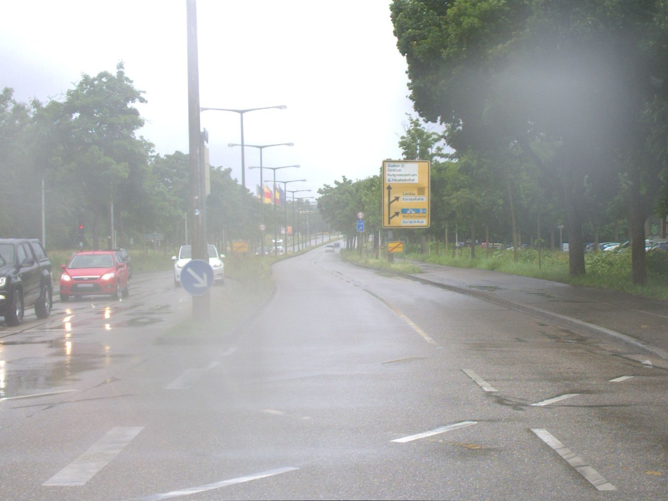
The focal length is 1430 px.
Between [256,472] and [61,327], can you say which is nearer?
[256,472]

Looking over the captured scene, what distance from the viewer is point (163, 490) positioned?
8.75 m

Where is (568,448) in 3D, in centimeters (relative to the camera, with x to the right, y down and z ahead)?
(175, 147, 1066)

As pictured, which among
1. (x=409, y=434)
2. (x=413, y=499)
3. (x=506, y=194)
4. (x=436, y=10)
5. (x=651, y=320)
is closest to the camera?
(x=413, y=499)

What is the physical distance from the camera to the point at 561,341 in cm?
2397

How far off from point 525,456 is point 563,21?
21.8 m

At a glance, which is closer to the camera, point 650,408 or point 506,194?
point 650,408

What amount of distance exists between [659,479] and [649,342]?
45.3 feet

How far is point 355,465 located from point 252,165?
14289mm

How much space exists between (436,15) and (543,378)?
113 ft

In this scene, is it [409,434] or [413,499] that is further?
[409,434]

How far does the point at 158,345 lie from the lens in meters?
21.7

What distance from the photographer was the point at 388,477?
30.0 feet

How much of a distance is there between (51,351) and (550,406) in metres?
11.7

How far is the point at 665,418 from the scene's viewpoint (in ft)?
41.3

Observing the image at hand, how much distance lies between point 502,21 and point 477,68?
580 centimetres

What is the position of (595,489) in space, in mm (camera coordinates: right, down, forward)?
(1617, 1468, 8859)

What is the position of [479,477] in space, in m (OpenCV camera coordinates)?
(0.95, 1.47, 9.30)

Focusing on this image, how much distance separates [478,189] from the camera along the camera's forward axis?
72.3 meters

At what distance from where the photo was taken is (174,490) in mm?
8819

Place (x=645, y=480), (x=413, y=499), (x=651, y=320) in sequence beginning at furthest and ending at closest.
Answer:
(x=651, y=320) > (x=645, y=480) > (x=413, y=499)

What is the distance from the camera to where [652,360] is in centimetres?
2023

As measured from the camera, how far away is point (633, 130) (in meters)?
40.0
